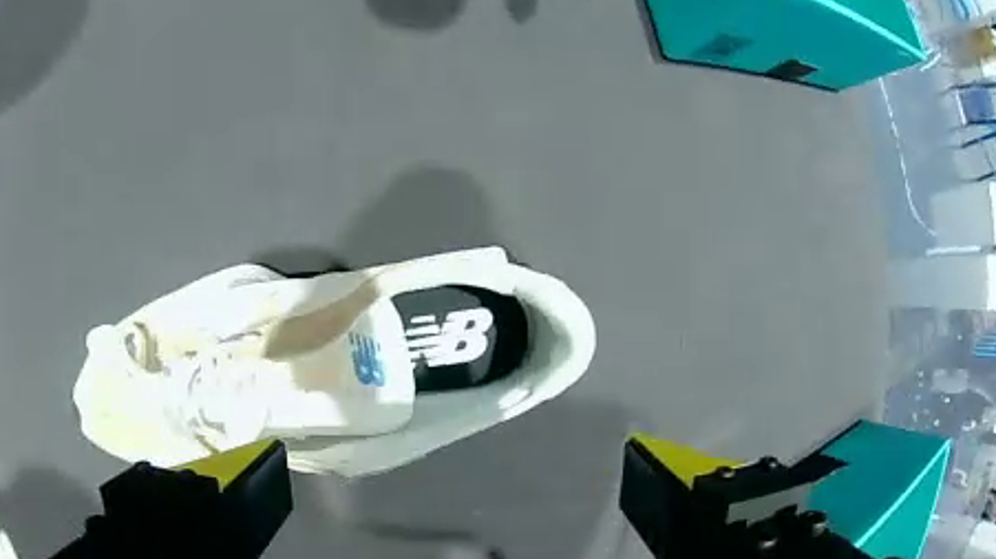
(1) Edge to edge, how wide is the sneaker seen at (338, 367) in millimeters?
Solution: Probably around 92 millimetres.
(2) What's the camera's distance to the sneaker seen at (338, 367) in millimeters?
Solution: It's roughly 197 millimetres from the lens.
